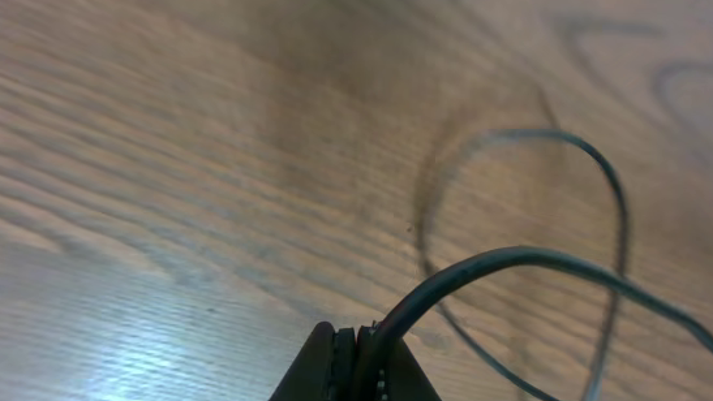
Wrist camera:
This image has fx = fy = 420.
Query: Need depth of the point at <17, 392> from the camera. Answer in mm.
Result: It's 223 millimeters away.
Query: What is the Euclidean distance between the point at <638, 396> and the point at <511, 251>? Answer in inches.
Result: It comes to 6.5 inches.
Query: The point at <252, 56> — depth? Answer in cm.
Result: Looks like 25.3 centimeters.
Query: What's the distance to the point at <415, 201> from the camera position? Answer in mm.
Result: Around 281 millimeters.
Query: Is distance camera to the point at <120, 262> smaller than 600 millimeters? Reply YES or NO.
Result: YES
